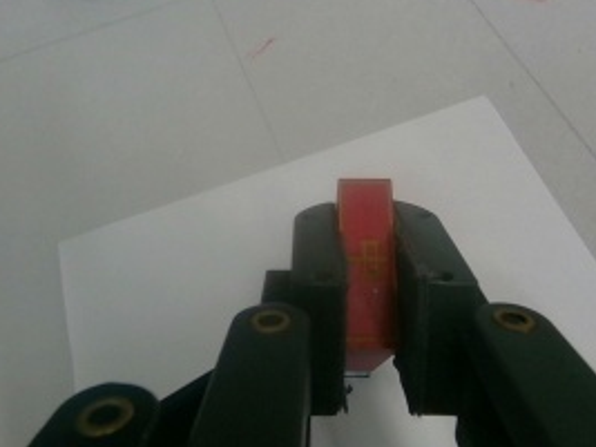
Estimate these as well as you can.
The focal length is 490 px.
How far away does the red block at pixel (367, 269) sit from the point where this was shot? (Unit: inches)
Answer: 3.6 in
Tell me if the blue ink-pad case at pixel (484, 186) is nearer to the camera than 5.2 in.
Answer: no blue ink-pad case in view
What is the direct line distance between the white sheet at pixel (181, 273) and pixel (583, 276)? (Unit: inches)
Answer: 4.6 in
